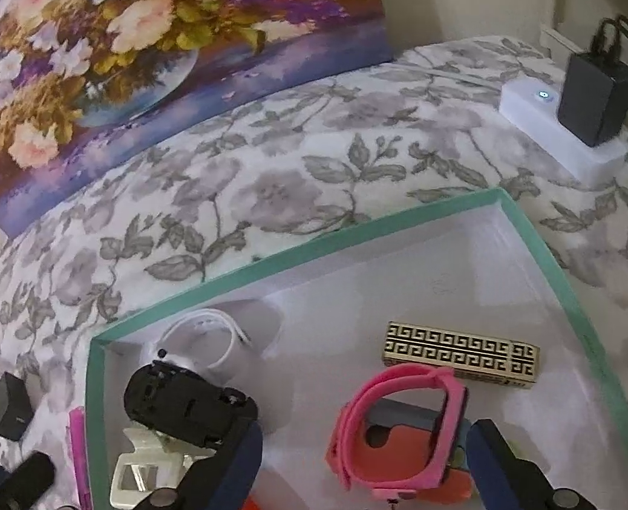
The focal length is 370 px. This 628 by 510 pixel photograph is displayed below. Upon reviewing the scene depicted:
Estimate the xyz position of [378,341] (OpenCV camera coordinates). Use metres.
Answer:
(0.035, 0.047, 0.198)

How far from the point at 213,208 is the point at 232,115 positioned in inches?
5.76

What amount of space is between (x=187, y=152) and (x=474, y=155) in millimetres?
280

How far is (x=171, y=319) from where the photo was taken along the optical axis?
0.233 metres

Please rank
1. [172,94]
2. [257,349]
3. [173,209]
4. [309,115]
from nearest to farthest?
1. [257,349]
2. [173,209]
3. [309,115]
4. [172,94]

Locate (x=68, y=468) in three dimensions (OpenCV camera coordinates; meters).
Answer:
(-0.199, 0.149, 0.207)

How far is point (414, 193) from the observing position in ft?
0.842

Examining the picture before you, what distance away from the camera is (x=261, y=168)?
316mm

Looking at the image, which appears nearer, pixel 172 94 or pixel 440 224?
pixel 440 224

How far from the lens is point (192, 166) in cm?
35.2

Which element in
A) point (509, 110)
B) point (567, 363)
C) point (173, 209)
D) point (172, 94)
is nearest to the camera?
point (567, 363)

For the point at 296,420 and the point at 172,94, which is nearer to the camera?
the point at 296,420

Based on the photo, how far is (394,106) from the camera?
0.325 m

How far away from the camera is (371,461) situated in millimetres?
144

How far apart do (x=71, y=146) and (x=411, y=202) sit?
41.2 cm

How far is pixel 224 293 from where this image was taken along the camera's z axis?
0.229m

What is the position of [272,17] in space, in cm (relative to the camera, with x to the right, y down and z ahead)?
(-5.1, -25.4, 33.5)

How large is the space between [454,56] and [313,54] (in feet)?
0.520

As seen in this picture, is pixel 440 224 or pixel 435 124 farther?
pixel 435 124

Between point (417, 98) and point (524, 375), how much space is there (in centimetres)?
27.4

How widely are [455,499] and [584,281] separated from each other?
0.154 m

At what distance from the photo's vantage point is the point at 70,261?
338 mm

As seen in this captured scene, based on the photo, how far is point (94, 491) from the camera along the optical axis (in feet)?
0.536
